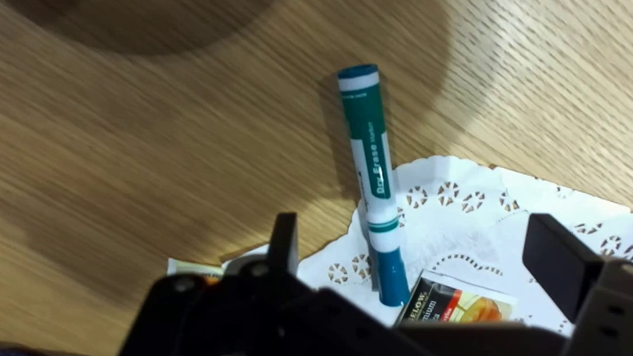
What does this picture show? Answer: A robot gripper is over a wooden surface with a dry erase marker, a lacy white doily and a small printed packet on it.
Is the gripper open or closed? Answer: The gripper is open.
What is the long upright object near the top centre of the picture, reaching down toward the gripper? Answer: It is a green-and-white dry erase marker.
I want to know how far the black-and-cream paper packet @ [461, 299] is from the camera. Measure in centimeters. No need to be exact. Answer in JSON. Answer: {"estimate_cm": 25}
